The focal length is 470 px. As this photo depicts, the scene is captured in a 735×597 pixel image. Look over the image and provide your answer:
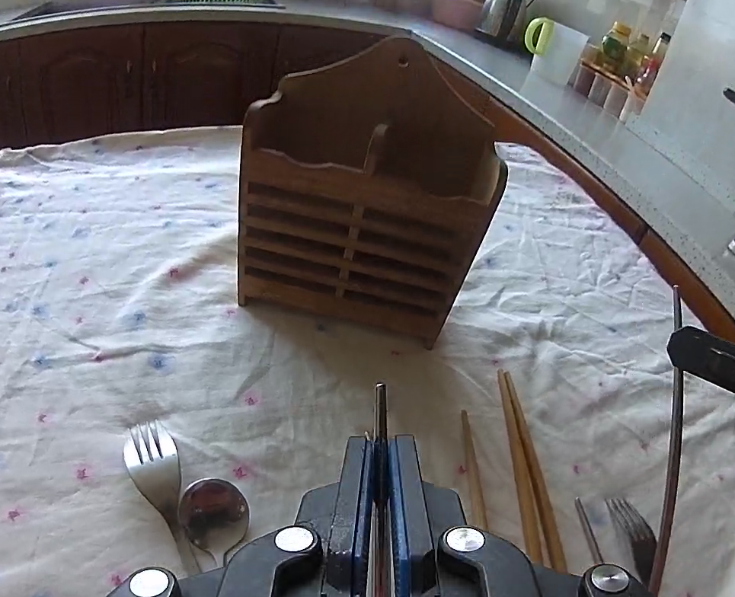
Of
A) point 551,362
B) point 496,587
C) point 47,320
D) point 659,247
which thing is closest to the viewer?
point 496,587

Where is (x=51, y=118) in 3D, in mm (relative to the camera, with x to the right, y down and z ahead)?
(-852, -502, 996)

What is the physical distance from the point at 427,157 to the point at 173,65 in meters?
1.06

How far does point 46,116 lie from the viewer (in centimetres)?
98.5

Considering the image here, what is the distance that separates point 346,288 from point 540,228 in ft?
0.98

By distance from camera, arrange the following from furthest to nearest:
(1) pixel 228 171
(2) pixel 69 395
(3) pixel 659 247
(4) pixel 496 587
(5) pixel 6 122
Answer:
(5) pixel 6 122 > (3) pixel 659 247 > (1) pixel 228 171 > (2) pixel 69 395 > (4) pixel 496 587

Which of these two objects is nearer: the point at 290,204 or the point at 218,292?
the point at 290,204

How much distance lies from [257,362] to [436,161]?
0.17 m

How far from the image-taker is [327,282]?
0.30 meters

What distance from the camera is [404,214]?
0.855 feet

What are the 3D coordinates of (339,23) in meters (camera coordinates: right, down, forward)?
(-0.076, -0.735, 1.099)

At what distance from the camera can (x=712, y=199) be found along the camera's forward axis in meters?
0.69

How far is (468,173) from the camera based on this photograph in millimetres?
294

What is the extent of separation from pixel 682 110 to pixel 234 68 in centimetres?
107.3

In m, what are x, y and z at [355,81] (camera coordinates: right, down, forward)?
(-0.008, -0.136, 0.273)

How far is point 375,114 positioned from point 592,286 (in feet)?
0.95

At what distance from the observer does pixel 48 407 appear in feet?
0.72

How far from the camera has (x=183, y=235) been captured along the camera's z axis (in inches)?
14.08

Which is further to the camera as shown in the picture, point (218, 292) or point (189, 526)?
point (218, 292)

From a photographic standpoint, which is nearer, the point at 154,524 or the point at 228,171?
the point at 154,524

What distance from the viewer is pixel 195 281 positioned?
1.065ft

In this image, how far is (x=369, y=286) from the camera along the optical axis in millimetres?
298

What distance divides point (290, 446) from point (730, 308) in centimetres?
51.1
